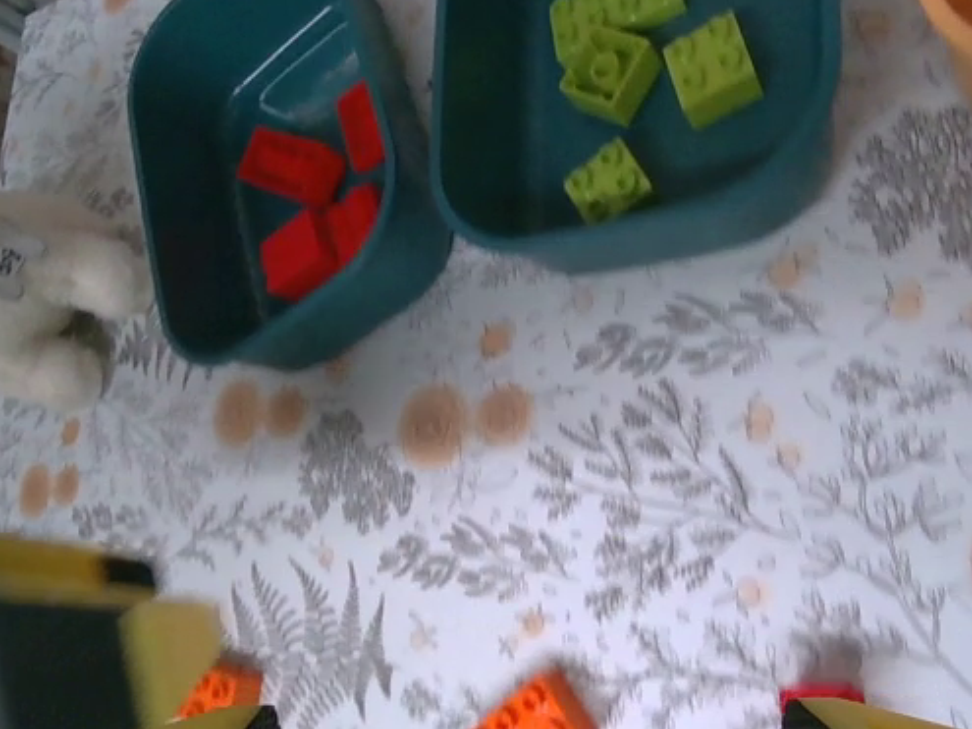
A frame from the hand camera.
Since the light green lego at (707,61) won't move, the dark teal container at (246,52) must go to the right in the image to meet it.
toward the light green lego at (707,61), the camera-relative depth direction for the dark teal container at (246,52): closer
